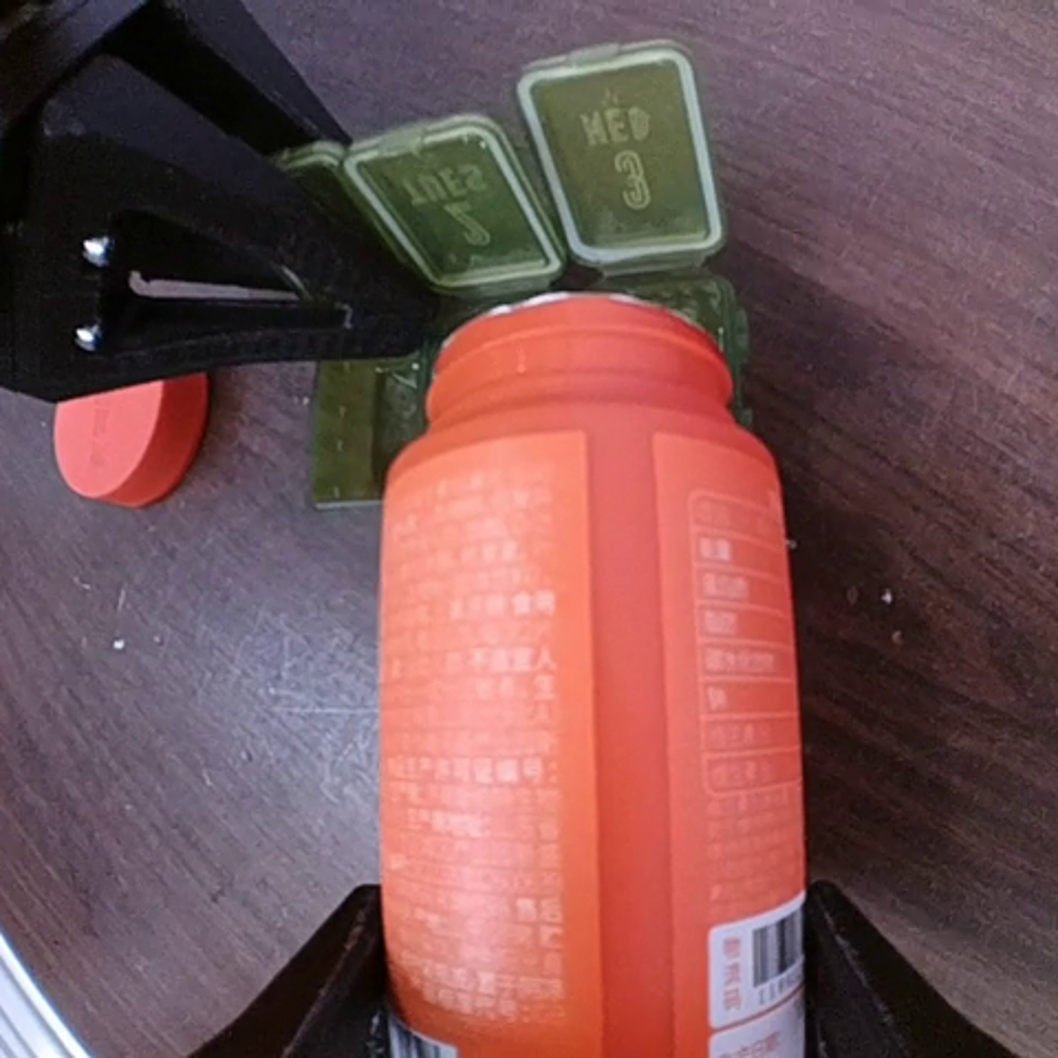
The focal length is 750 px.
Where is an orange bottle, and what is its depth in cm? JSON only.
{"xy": [596, 871], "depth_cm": 6.3}
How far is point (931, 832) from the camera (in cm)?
12.3
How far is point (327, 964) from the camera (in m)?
0.07
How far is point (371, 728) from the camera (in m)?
0.16
